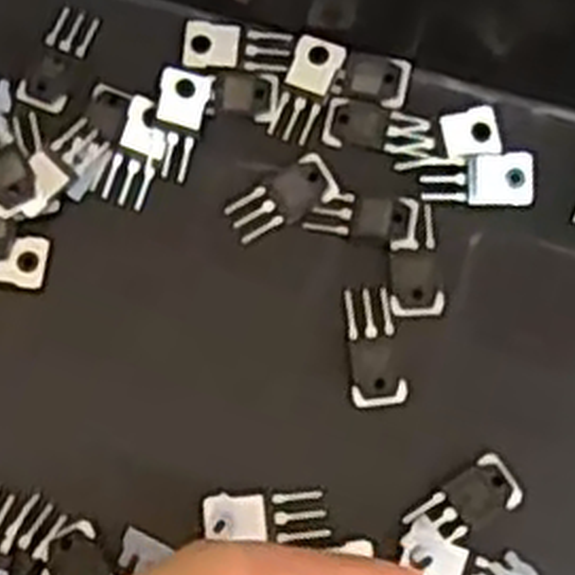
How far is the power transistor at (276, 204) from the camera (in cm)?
37.1
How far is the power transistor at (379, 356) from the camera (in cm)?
35.7
